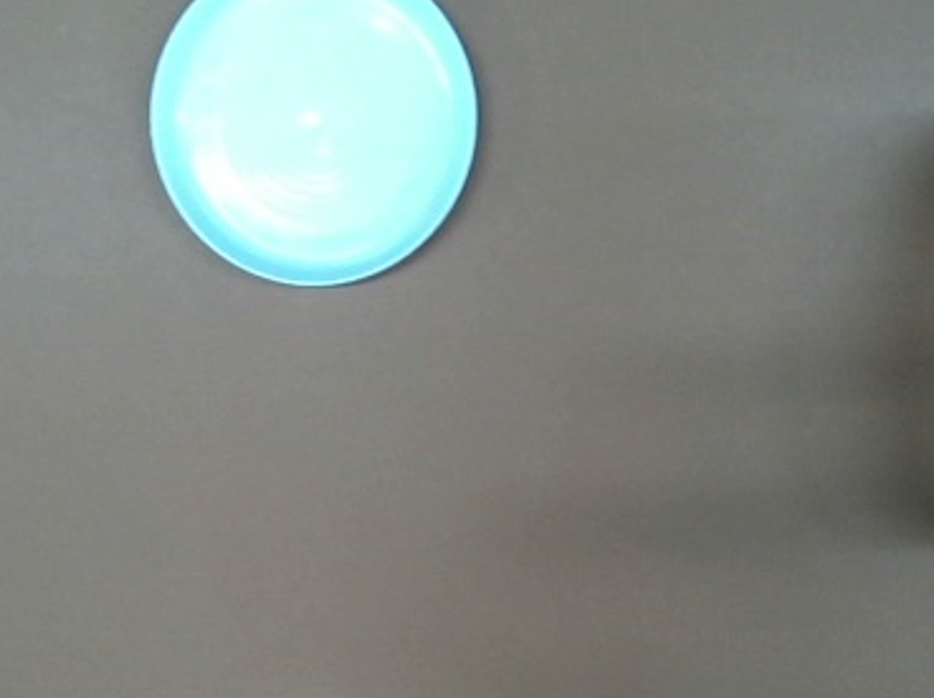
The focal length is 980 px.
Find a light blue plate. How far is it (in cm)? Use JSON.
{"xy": [317, 87], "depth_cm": 56.5}
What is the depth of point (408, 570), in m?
0.618
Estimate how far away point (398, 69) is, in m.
0.560
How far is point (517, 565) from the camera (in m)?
0.614
